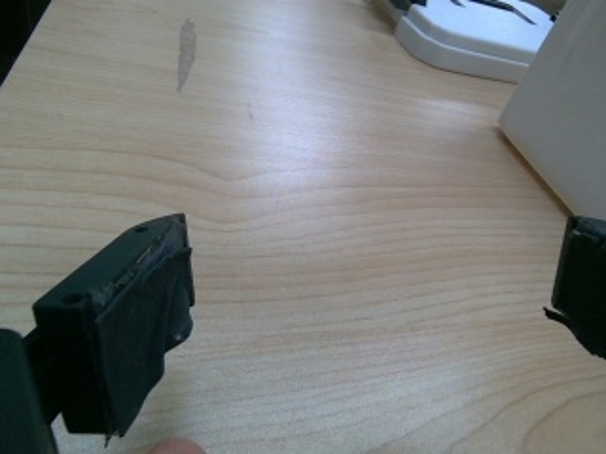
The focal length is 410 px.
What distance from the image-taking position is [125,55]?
23.3 centimetres

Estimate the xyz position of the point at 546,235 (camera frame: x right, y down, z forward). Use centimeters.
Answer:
(13.3, 0.5, 21.5)

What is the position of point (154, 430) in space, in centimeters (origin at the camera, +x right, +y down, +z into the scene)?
(-3.8, 5.3, 10.9)

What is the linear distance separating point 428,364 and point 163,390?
0.284 feet

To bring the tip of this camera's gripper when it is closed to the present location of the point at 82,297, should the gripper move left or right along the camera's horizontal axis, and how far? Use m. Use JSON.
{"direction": "left", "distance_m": 0.049}

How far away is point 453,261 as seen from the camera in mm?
181

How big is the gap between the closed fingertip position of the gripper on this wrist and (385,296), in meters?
0.052

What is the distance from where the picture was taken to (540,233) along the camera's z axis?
21.4 cm

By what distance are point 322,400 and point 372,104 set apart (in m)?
0.200

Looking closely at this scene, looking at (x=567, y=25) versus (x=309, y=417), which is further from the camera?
(x=567, y=25)

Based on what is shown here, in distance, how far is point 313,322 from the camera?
142 mm

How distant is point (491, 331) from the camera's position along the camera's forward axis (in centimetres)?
15.9

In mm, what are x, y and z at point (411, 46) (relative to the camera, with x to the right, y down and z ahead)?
(96, -158, 353)

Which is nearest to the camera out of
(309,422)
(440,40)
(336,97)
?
(309,422)

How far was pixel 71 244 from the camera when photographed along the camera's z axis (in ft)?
0.465

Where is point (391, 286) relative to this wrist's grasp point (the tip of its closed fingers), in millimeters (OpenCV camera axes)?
(18, 16, 50)

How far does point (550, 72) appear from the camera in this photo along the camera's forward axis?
0.799 ft

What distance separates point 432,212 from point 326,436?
12.4 centimetres

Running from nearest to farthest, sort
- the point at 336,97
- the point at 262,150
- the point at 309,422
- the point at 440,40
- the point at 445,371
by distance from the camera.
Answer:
1. the point at 309,422
2. the point at 445,371
3. the point at 262,150
4. the point at 336,97
5. the point at 440,40

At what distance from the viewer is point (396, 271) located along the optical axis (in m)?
0.169

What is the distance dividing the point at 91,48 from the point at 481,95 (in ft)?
0.924

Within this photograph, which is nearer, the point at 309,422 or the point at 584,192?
the point at 309,422

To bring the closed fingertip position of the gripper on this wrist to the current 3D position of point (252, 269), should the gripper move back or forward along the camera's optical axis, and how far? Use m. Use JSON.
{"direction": "forward", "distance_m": 0.040}

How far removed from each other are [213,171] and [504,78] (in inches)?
12.19

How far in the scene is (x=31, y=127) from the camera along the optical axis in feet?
0.576

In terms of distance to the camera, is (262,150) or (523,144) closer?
(262,150)

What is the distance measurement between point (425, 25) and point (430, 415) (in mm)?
320
